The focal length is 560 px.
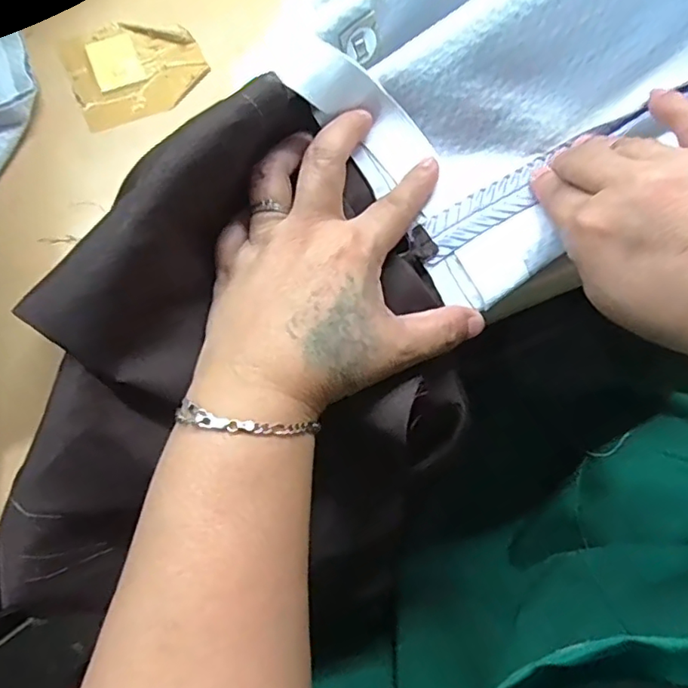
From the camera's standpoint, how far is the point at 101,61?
0.297 m

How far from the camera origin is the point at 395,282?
25.1cm

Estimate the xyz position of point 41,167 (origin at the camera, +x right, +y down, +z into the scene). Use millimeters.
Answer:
(-154, -90, 283)

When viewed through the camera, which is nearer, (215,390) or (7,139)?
(215,390)

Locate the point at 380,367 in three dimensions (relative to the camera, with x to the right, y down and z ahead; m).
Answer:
(0.015, 0.009, 0.225)

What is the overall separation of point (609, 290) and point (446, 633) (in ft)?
0.759

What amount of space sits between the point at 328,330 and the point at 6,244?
6.79 inches

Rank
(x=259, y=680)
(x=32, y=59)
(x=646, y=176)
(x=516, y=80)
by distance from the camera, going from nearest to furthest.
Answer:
(x=259, y=680), (x=646, y=176), (x=516, y=80), (x=32, y=59)

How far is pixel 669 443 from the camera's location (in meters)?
0.364

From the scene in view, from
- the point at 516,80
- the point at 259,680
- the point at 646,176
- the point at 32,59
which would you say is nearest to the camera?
the point at 259,680

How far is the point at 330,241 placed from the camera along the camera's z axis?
229 millimetres

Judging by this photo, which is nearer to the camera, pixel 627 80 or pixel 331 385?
pixel 331 385

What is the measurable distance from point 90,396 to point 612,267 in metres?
0.208

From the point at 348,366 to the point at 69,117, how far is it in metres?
0.206

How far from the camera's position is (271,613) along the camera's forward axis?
0.585ft

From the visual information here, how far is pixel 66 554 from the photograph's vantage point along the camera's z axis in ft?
0.750

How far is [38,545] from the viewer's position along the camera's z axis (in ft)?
0.742

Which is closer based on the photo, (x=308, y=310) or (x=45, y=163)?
(x=308, y=310)

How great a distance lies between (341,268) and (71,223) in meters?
0.145

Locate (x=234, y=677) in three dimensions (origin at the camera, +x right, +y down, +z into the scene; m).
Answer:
(-0.032, 0.097, 0.162)

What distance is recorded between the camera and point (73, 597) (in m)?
0.232

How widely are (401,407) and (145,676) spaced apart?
13.0 centimetres

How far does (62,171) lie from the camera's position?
0.930ft
